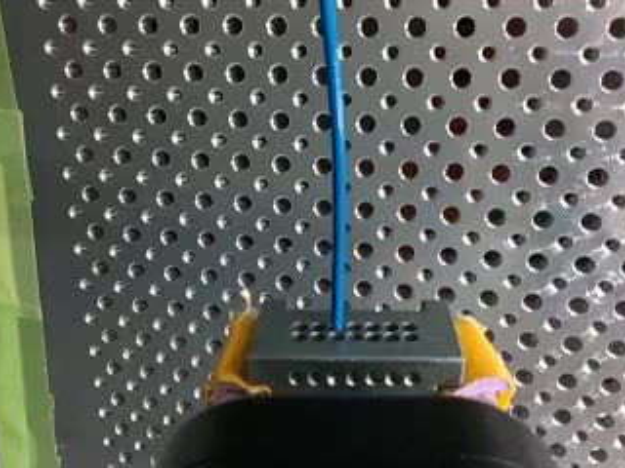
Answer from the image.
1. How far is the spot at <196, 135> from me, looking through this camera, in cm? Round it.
28 cm
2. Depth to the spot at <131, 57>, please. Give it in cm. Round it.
28 cm
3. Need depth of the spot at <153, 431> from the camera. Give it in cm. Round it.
35 cm
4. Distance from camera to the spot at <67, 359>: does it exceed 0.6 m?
No
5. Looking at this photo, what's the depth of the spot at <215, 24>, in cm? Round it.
27 cm
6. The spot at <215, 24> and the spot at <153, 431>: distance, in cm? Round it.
23 cm
